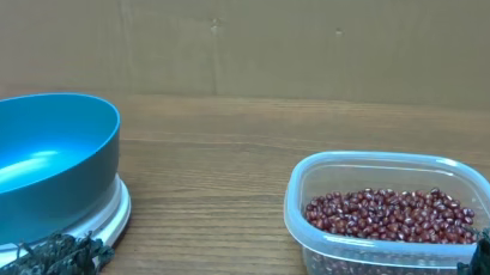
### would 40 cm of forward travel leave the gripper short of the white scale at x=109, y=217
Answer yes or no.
No.

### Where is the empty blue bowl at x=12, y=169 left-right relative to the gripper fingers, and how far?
Left 26.1 cm.

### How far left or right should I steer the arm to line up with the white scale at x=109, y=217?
Left 15.3 cm.

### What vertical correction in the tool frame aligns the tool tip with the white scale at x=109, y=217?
Down 14.8 cm.

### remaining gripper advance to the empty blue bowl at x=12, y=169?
24.0 cm.

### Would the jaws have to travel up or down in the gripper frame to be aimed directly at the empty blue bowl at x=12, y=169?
Down.

